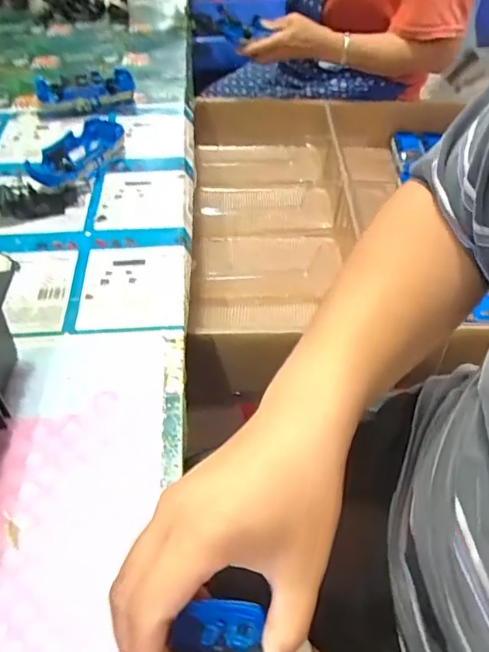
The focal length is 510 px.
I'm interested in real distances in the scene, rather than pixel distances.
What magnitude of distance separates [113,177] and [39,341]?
0.27m

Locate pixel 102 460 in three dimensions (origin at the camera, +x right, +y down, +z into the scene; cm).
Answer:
(-10.6, 10.0, 38.2)

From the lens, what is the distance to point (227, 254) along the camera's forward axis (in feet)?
2.81

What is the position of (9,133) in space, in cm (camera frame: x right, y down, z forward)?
(-34.2, -28.1, 74.9)

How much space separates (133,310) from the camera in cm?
48.9

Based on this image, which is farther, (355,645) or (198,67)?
(198,67)

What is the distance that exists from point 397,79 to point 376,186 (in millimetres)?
388

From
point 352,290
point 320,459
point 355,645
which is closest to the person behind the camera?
point 320,459

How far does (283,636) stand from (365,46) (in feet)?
3.24

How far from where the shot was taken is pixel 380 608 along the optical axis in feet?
1.36

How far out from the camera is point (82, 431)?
1.310 feet

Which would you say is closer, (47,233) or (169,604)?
(169,604)

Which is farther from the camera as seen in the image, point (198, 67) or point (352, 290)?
point (198, 67)

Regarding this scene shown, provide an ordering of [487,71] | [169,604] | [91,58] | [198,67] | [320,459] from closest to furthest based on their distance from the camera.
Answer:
[169,604]
[320,459]
[91,58]
[198,67]
[487,71]

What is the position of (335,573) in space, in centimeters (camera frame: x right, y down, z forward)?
(7.6, 20.7, 43.0)

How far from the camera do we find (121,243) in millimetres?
555

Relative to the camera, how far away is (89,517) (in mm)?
354

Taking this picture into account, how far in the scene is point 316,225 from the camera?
86.6cm

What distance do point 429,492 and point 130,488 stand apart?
20.7 cm

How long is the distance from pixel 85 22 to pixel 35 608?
117.8 cm

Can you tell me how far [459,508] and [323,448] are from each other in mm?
94

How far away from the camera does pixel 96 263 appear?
1.740 ft

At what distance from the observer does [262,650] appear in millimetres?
245
